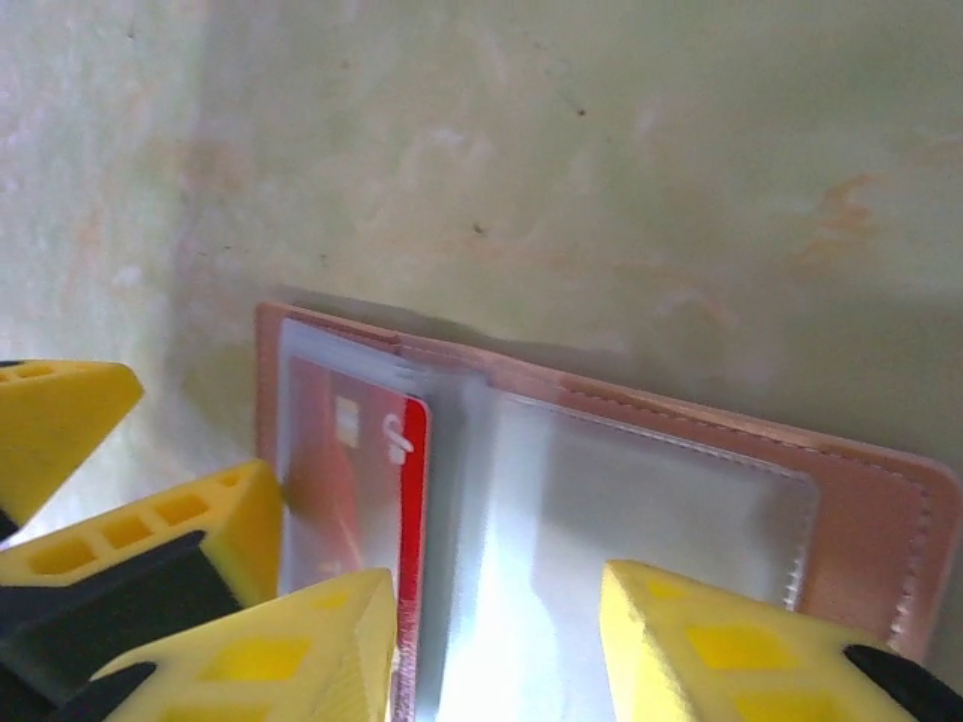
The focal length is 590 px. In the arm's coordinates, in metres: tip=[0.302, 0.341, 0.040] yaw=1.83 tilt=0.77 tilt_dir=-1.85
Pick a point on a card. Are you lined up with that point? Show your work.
Card: at (354, 482)
Going straight down, the gripper lands at: (581, 543)
Offset right in the image ≈ -0.065 m
Offset up in the image ≈ 0.003 m
Image right, in the arm's axes = (cos(yaw), sin(yaw)) = (cos(1.83), sin(1.83)) = (-0.256, 0.967)
Image up, in the arm's axes = (-sin(yaw), cos(yaw)) = (-0.967, -0.256)
Move = offset right × image right + offset up × image up = -0.065 × (-0.256, 0.967) + 0.003 × (-0.967, -0.256) = (0.014, -0.064) m
Target = tip + move = (0.302, 0.341) + (0.014, -0.064) = (0.316, 0.277) m
Distance to move = √(0.014² + (-0.064)²) = 0.066 m
Lined up (within 0.02 m)? 0.066 ≥ 0.02, so no
